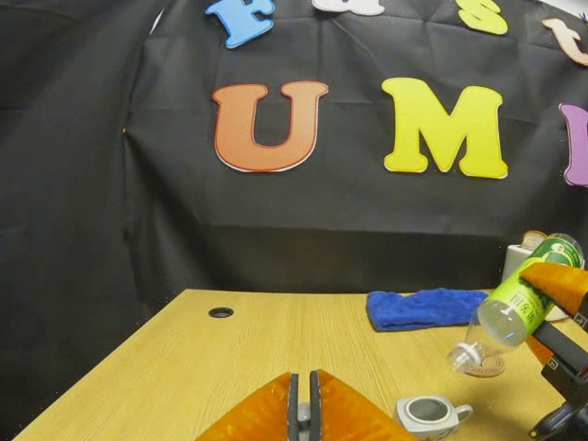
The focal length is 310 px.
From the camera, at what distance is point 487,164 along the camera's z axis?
63.8cm

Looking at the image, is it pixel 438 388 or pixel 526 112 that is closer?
pixel 438 388

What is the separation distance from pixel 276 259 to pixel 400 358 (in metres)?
0.408

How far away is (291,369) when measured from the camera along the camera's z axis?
38.0cm

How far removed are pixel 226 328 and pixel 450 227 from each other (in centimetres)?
56.0

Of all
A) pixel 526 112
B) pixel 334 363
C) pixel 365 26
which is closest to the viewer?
pixel 334 363

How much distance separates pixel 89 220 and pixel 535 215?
1147 millimetres

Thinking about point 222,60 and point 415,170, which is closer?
point 415,170

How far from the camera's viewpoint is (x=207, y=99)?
29.70 inches

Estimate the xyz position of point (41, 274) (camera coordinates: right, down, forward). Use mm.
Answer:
(-575, 117, 498)

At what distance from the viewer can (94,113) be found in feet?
2.045

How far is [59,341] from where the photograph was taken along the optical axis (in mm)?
511

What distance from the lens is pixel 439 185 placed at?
0.663 meters

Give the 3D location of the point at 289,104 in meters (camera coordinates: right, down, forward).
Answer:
(-0.013, -0.341, 0.730)

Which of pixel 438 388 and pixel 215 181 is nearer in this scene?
pixel 438 388

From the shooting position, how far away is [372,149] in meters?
0.692

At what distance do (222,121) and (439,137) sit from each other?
21.74 inches

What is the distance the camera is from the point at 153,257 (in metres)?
0.769

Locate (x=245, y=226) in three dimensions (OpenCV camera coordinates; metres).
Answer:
(-0.118, 0.016, 0.730)

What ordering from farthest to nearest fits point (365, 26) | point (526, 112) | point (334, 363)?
point (365, 26) > point (526, 112) > point (334, 363)

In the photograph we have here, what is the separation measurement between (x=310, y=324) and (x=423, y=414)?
0.337 metres

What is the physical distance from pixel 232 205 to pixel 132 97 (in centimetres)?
49.2

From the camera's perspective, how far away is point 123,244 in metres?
0.733
